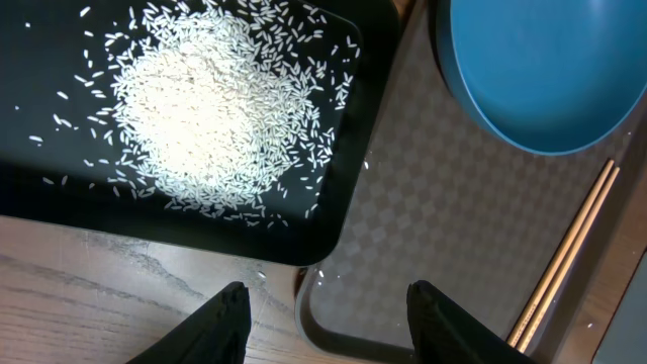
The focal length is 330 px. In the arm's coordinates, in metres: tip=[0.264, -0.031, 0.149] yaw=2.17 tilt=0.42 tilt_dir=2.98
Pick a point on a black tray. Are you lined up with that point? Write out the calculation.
Black tray: at (41, 55)
Going straight down, the gripper lands at: (262, 196)
Gap right in the picture: about -0.129 m
Gap up in the picture: about 0.092 m
Picture right, in the arm's axes = (cos(yaw), sin(yaw)) = (cos(2.17), sin(2.17)) = (-0.564, 0.826)
Picture up, in the arm's axes = (-sin(yaw), cos(yaw)) = (-0.826, -0.564)
Move = gap right * picture right + gap up * picture up = -0.129 * (-0.564, 0.826) + 0.092 * (-0.826, -0.564) = (-0.003, -0.158) m
Goal = tip + move = (0.264, -0.031) + (-0.003, -0.158) = (0.261, -0.189) m
Length of the move = sqrt((-0.003)^2 + (-0.158)^2) = 0.158 m
Lined up (within 0.02 m)? 0.158 >= 0.02, so no
